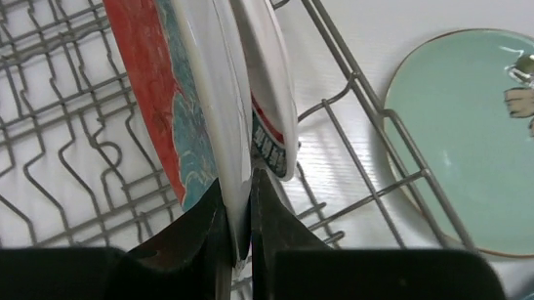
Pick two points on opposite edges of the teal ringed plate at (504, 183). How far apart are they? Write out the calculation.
True size: about 19.6 cm
Edge pixels: (455, 32), (508, 256)
Size in the image = sqrt((508 - 455)^2 + (256 - 32)^2) = 230 px
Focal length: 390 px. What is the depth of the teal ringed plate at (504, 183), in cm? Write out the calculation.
Distance = focal length * true size / size in the image = 390 * 19.6 / 230 = 33.2 cm
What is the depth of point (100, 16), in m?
0.38
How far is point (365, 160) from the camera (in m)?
0.33
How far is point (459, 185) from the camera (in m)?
0.32
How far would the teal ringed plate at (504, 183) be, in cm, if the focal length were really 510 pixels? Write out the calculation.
Distance = focal length * true size / size in the image = 510 * 19.6 / 230 = 43.5 cm
